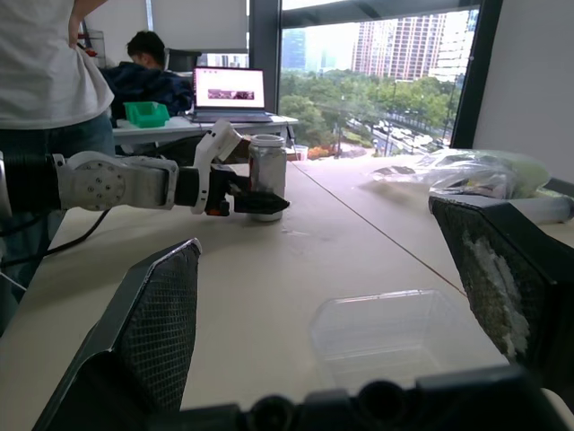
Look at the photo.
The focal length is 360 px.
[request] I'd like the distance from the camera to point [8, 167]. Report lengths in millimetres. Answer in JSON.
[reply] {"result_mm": 310}
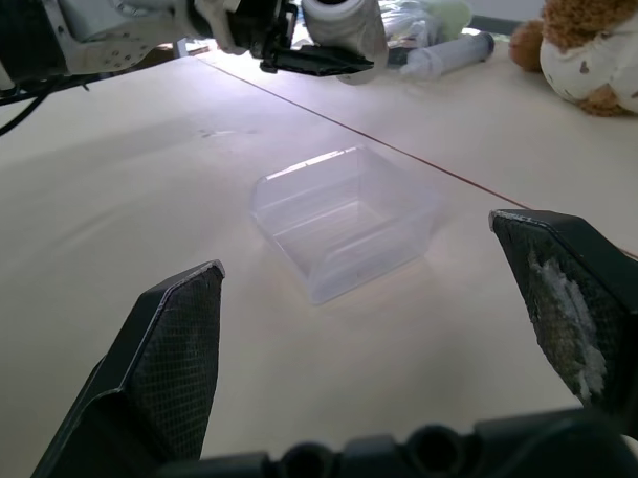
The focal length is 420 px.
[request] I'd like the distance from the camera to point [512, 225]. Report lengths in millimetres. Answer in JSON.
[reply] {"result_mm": 90}
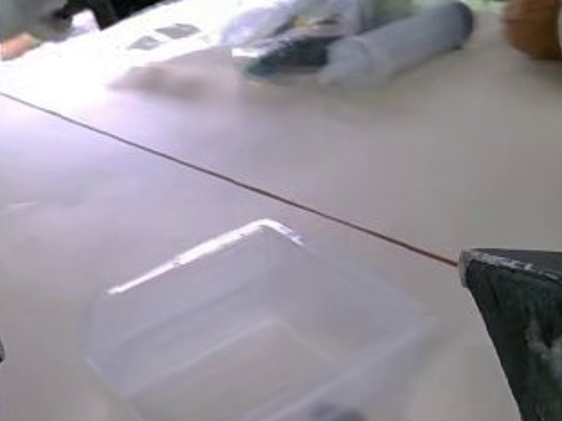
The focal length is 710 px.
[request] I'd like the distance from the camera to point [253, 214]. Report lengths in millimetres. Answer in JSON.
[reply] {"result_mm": 379}
